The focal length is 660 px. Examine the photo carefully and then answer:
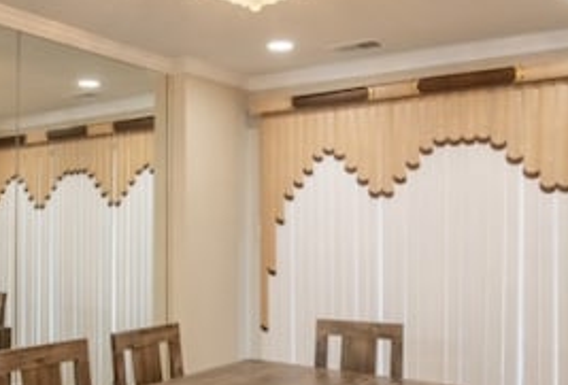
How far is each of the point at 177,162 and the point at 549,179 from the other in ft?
7.18

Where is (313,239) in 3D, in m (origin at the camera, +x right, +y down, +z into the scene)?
(0.19, 0.33, 4.60)

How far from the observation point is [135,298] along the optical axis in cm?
418

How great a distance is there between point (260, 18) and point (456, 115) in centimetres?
140

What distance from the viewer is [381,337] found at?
3.41 meters

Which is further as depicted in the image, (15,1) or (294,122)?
(294,122)

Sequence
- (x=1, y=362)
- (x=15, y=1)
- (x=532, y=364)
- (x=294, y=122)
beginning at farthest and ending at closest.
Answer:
(x=294, y=122)
(x=532, y=364)
(x=15, y=1)
(x=1, y=362)

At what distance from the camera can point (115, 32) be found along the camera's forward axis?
370 centimetres

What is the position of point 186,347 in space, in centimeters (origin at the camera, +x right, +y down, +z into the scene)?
(-65, 102, 421)

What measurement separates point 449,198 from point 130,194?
200 centimetres

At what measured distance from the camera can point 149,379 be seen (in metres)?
3.04

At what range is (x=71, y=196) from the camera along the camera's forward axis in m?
3.93

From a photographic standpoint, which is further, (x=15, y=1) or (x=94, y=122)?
(x=94, y=122)

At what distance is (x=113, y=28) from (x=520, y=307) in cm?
278

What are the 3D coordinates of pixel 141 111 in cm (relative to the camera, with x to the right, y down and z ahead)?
(-94, -52, 427)

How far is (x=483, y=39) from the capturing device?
4.06 meters

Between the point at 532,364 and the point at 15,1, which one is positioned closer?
the point at 15,1

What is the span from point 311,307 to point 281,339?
0.33 metres

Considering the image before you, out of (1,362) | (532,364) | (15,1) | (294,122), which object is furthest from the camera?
(294,122)

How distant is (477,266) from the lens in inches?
161

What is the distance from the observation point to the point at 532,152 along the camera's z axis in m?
3.97

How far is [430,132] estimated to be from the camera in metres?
4.27

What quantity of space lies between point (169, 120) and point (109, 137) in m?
0.41
